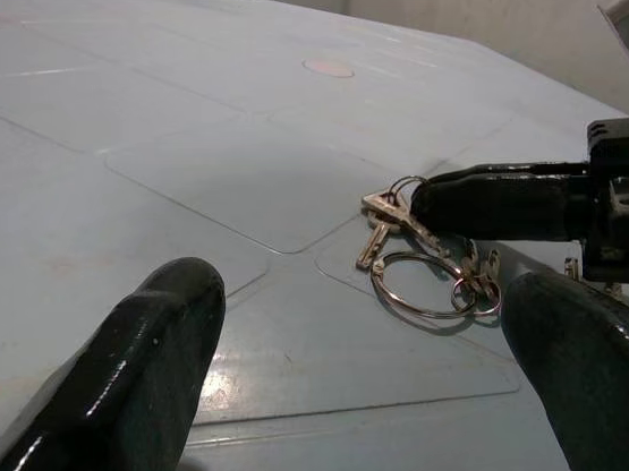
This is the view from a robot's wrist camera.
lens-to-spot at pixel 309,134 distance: 28 cm
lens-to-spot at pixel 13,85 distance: 25 cm
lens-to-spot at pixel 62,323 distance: 13 cm
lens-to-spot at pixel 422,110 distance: 37 cm
